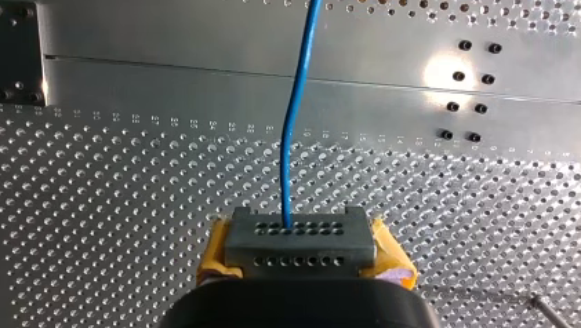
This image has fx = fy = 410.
From the lens, the point at (567, 179) is about 456 millimetres away.
Comparing how far the point at (460, 301) and the point at (385, 46) are from the camera, the nearer is the point at (385, 46).
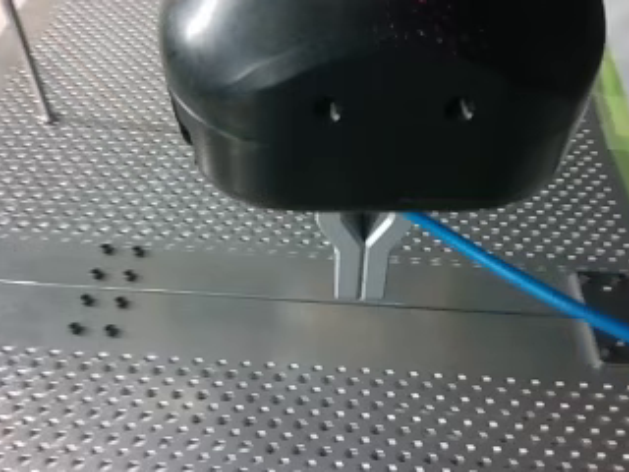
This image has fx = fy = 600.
From the lens, the point at (56, 71) is about 771 millimetres away.
Comparing how far the point at (114, 158) and the point at (470, 268) are from the camera, the nearer is the point at (470, 268).
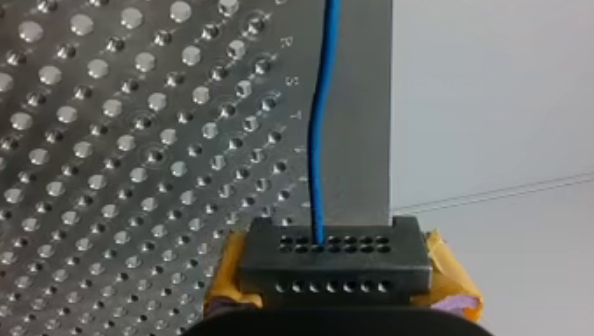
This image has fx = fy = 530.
From the lens, the point at (27, 56) is about 227 millimetres away.
Comparing how far the point at (509, 119) and the point at (160, 231) are from the camera, the nearer is the point at (160, 231).
